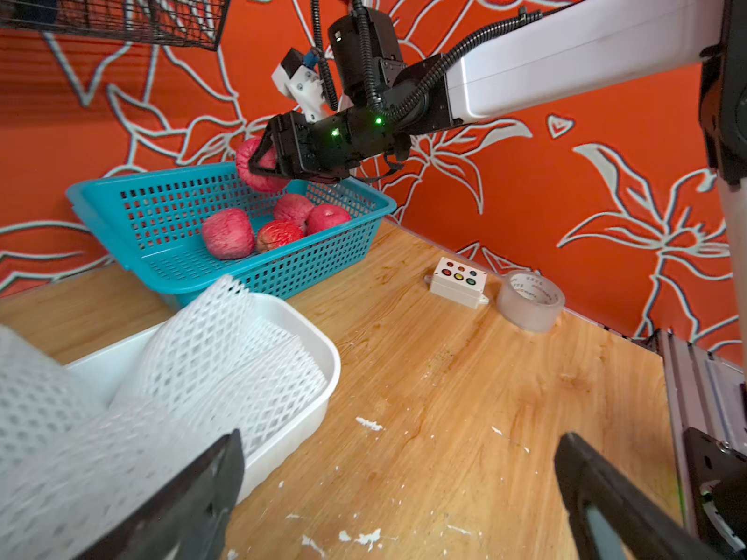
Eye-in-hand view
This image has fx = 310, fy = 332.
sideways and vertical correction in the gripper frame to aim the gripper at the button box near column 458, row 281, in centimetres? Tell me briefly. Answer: You'd move 9.1 cm to the right and 15.1 cm down.
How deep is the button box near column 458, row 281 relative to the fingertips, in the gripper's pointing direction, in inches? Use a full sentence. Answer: The remaining forward travel before the fingers are even with the button box near column 458, row 281 is 14.8 in.
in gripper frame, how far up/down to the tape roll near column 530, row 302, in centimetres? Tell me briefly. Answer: The gripper should go 16.2 cm down.
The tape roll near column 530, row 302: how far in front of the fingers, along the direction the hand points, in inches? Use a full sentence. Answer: Along the gripper's pointing direction, the tape roll near column 530, row 302 lies ahead of the fingertips by 13.2 in.
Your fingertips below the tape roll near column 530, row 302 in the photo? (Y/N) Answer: Y.
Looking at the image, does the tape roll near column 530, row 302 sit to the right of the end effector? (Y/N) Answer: Y
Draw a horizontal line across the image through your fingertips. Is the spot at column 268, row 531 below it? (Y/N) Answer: Y.
